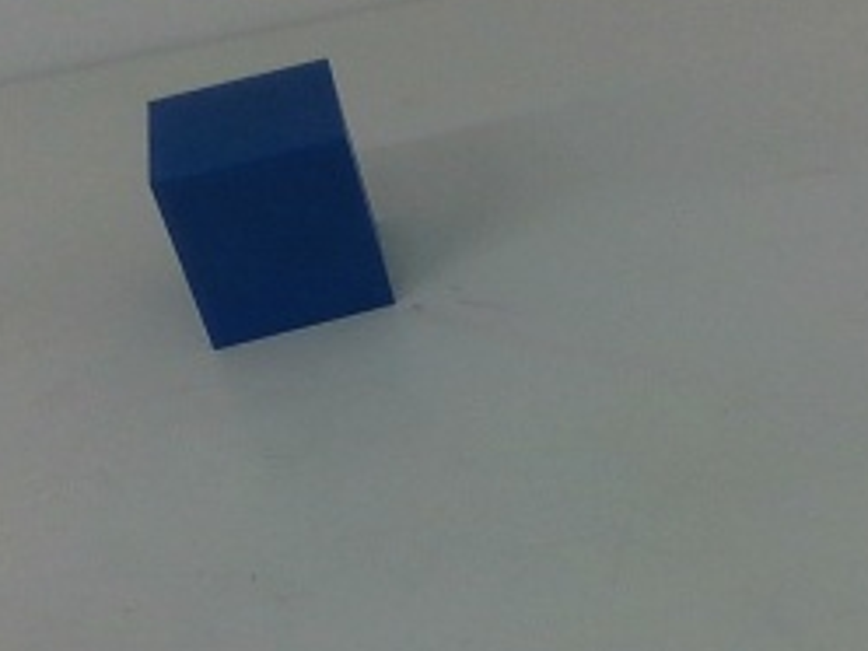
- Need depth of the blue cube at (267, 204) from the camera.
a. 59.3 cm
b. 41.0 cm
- b. 41.0 cm
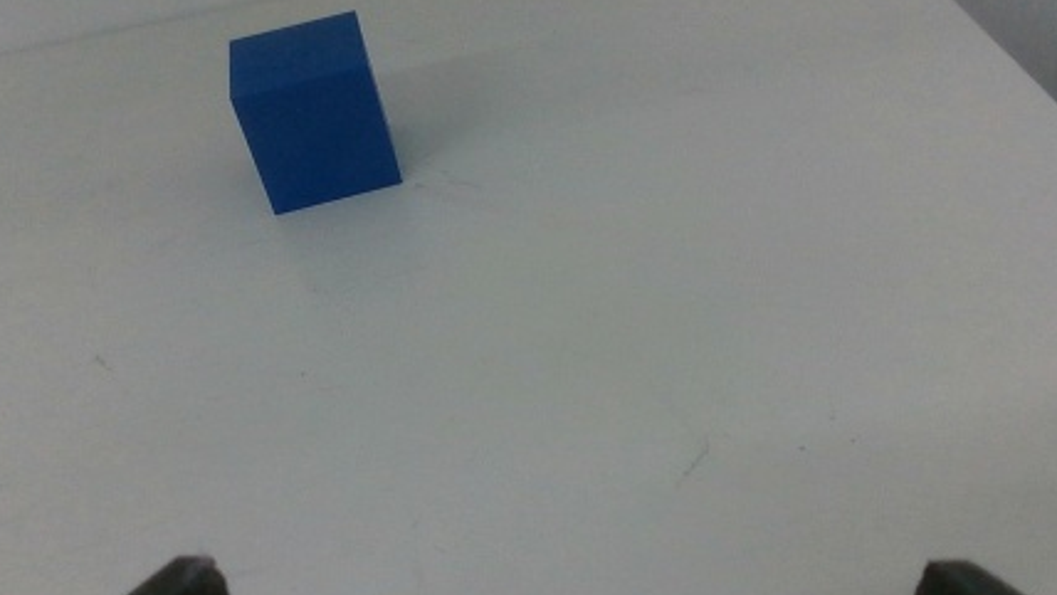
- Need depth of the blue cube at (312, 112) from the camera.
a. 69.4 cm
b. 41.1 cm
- b. 41.1 cm
